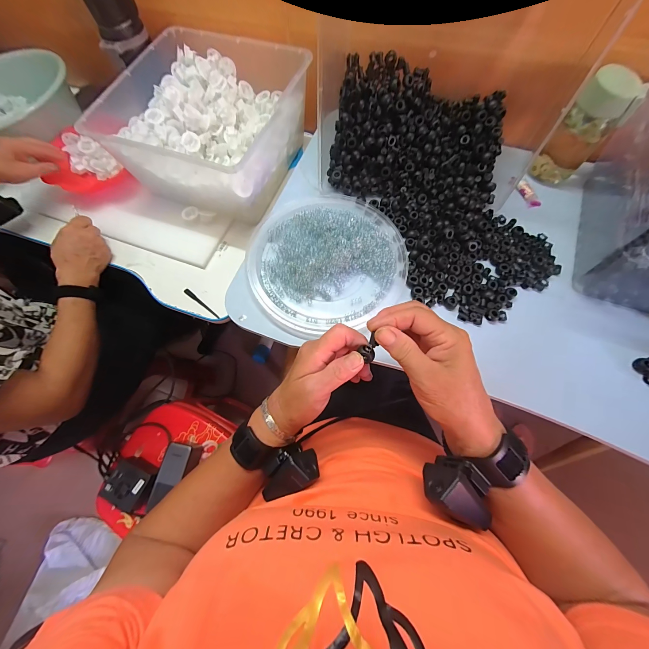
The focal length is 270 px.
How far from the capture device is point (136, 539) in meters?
0.28

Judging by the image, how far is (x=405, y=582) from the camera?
0.548 ft

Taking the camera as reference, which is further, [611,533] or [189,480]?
[611,533]

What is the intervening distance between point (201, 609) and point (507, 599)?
178mm

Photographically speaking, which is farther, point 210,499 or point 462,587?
point 210,499

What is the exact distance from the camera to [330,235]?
423 millimetres

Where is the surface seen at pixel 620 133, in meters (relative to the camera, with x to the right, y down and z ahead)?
(0.458, -0.296, 0.423)

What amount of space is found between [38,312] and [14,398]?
0.870 feet

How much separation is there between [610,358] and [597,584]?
282 mm

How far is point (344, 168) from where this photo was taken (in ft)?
1.49

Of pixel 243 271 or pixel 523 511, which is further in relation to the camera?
pixel 243 271

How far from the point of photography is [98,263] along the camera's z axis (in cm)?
49.6

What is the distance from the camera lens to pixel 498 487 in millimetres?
239

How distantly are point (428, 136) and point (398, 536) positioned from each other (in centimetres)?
53.5

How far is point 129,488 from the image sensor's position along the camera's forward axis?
542 mm

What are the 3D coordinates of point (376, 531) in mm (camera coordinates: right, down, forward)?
(38, 152, 200)

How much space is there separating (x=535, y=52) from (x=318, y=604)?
676mm

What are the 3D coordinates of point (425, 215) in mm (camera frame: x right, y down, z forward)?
(164, -177, 443)

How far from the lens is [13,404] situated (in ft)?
1.19

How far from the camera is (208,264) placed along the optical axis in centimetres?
51.6

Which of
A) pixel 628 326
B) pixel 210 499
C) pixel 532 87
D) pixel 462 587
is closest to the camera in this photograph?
pixel 462 587

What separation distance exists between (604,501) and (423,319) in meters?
1.46

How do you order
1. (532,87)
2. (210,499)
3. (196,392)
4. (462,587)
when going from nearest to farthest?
(462,587)
(210,499)
(532,87)
(196,392)
